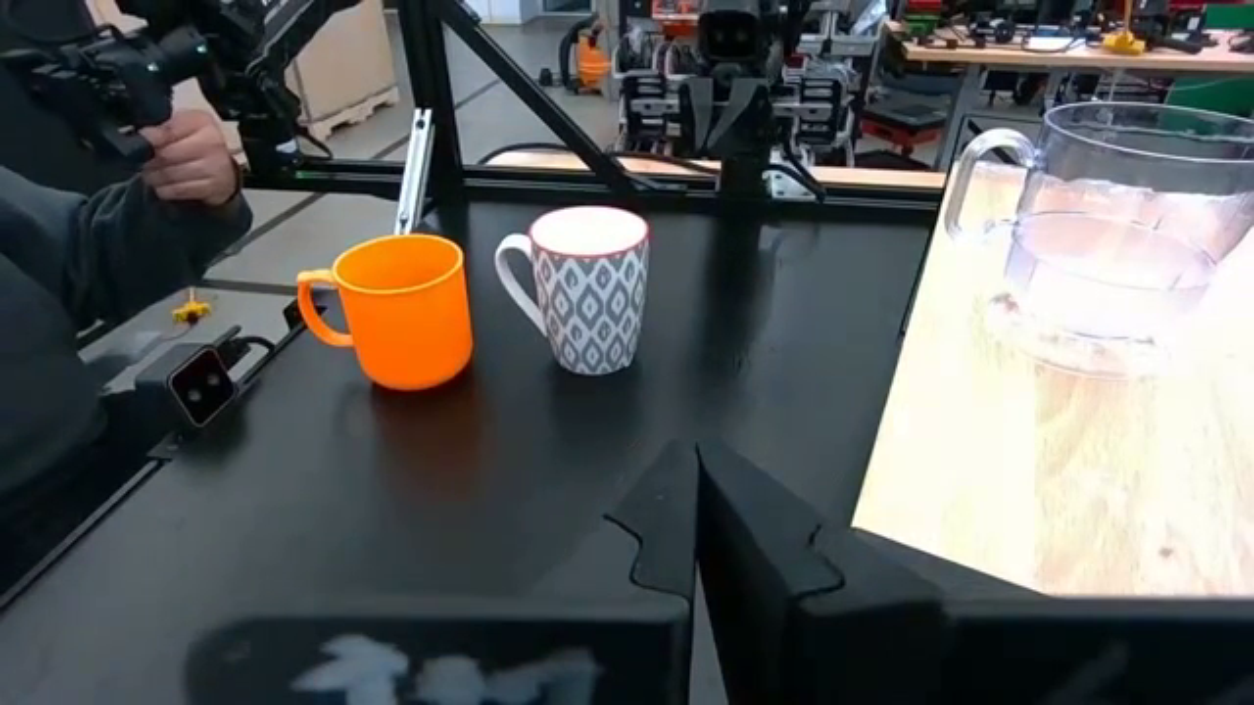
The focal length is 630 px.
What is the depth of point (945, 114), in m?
2.470
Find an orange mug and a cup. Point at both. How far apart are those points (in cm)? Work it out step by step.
Orange mug: pixel (416, 263), depth ≈ 45.5 cm
Cup: pixel (584, 243), depth ≈ 41.8 cm
Difference across the image ≈ 12.6 cm
Depth difference = 45.5 - 41.8 = 3.7 cm
Distance = √(difference across the image² + depth difference²) = √(12.6² + 3.7²) = 13.1 cm
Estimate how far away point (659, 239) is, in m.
0.666
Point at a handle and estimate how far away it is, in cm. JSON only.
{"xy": [337, 339], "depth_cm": 46.1}
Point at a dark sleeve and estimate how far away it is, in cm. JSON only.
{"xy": [114, 247], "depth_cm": 60.5}
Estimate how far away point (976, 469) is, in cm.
18.8
